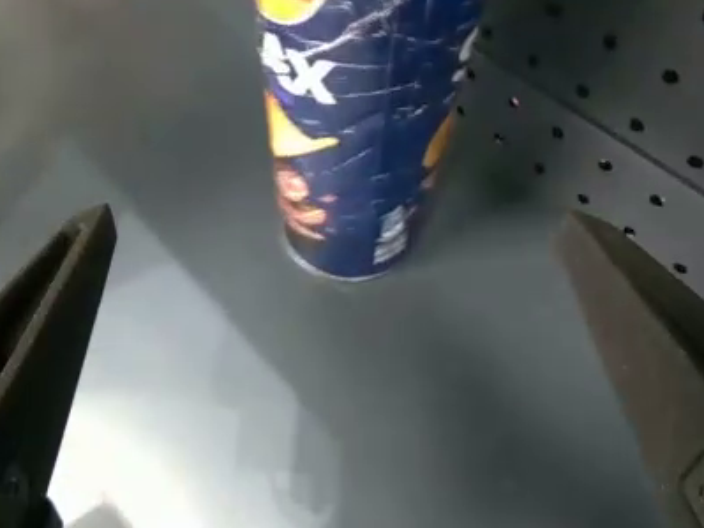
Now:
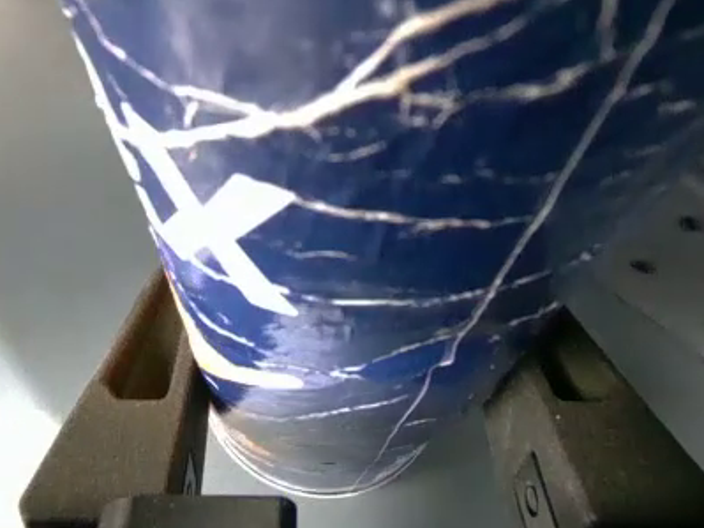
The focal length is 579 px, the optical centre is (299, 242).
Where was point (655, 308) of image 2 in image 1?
[549, 197]
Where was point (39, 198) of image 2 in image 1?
[149, 135]
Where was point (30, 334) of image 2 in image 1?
[151, 215]
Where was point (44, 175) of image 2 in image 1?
[151, 121]
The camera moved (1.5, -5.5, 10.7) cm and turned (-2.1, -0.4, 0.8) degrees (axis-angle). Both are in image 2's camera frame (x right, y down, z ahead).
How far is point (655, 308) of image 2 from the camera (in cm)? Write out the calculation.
Same point in image 1: (549, 197)
Lens distortion: small
With the camera's turn undone = (549, 197) rotated by (2.1, 0.4, -0.8) degrees = (554, 172)
Disparity in y = 172 − 308 = -136 px
Pixels from centre = 172 − 242 = -70 px
Depth = (focal length × move down − pixels from centre × move ahead) / disparity = (579 × (-5.5) − (-70) × 10.7) / (-136) = (-3184.5 − (-749)) / (-136) = -2435.5 / (-136) = 17.9 cm
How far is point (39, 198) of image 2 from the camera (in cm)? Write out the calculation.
Same point in image 1: (149, 135)
Lens distortion: small
With the camera's turn undone = (149, 135) rotated by (2.1, 0.4, -0.8) degrees = (151, 115)
Disparity in x = 151 − 39 = 112 px
Pixels from centre = 151 − 299 = -148 px
Depth = (focal length × move right − pixels from centre × move ahead) / disparity = (579 × 1.5 − (-148) × 10.7) / 112 = (868.5 − (-1583.6)) / 112 = 2452.1 / 112 = 21.9 cm
